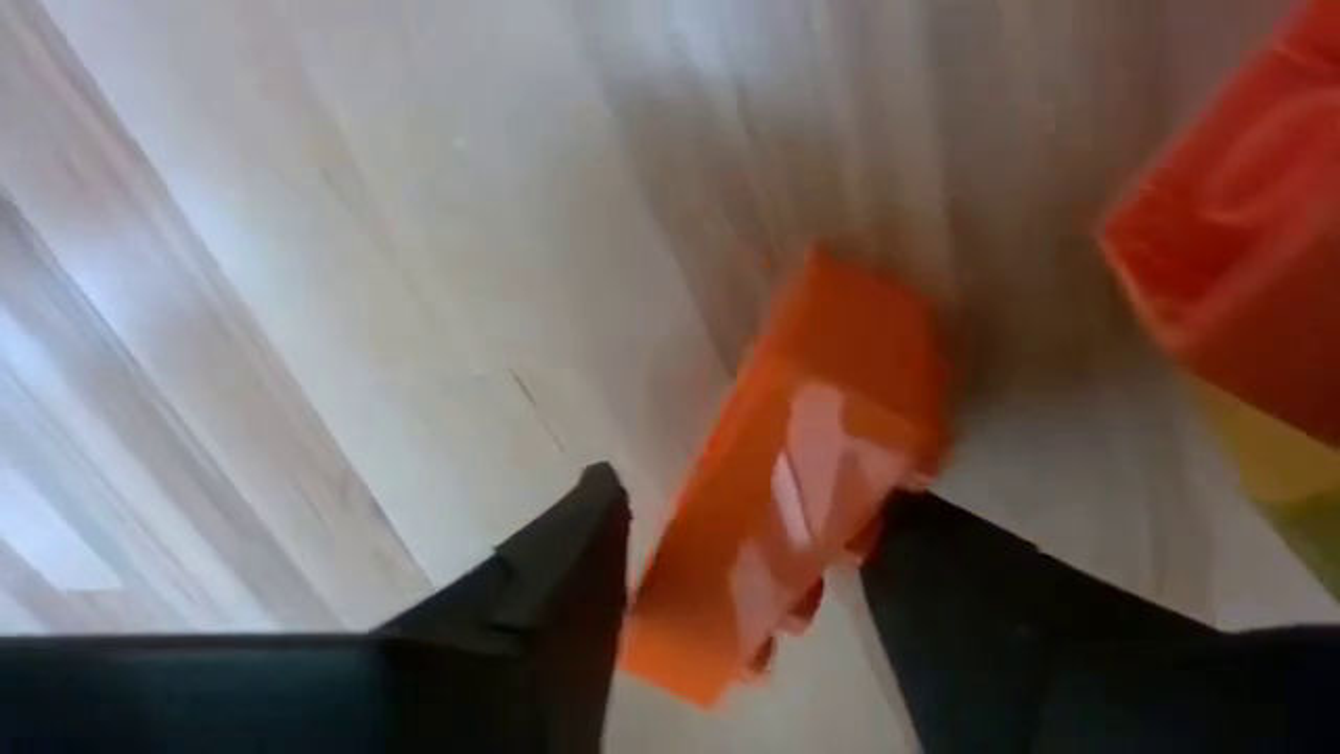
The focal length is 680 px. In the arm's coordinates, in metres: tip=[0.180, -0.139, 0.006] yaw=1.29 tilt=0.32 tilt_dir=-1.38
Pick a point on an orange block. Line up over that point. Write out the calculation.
Orange block: at (798, 472)
Spot straight below the gripper: (739, 500)
Gap right in the picture ≈ 0.011 m
Gap up in the picture ≈ 0.023 m
Picture right, in the arm's axes = (cos(yaw), sin(yaw)) = (cos(1.29), sin(1.29)) = (0.277, 0.961)
Picture up, in the arm's axes = (-sin(yaw), cos(yaw)) = (-0.961, 0.277)
Move = gap right × picture right + gap up × picture up = 0.011 × (0.277, 0.961) + 0.023 × (-0.961, 0.277) = (-0.019, 0.017) m
Goal = tip + move = (0.180, -0.139) + (-0.019, 0.017) = (0.161, -0.122) m
Length of the move = √((-0.019)² + 0.017²) = 0.025 m
Lined up already (within 0.02 m)? 0.025 ≥ 0.02, so no
